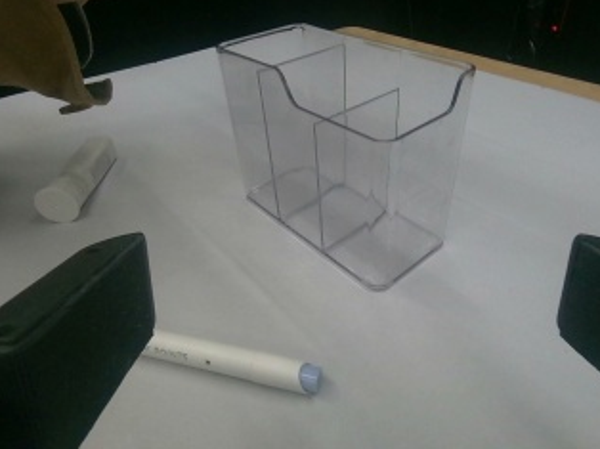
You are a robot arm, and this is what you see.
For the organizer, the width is 12.9 centimeters.
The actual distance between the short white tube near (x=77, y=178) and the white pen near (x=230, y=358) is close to 18.8 centimeters.
